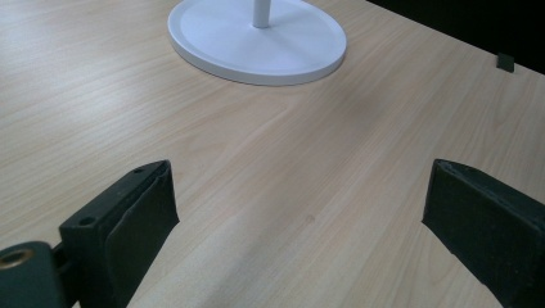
camera to the spot at pixel (414, 193) distance pls
(Unit: m) Around 0.210 meters
Can you tell me which is farther away, the spot at pixel (250, 89) or the spot at pixel (481, 214)? The spot at pixel (250, 89)
Along the viewing direction, how far away is the spot at pixel (441, 136)? (Unit: m) Around 0.256 meters
